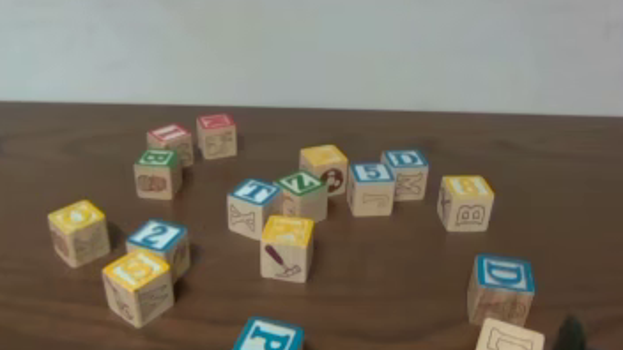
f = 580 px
Q: How far does the camera sit from pixel [590, 167] in cm?
A: 52.9 centimeters.
Q: From this vantage point, how far off is pixel [390, 278] in cm?
A: 38.2 centimeters.
Q: Distance of pixel [432, 115] from the lens in cm?
A: 61.5 centimeters.
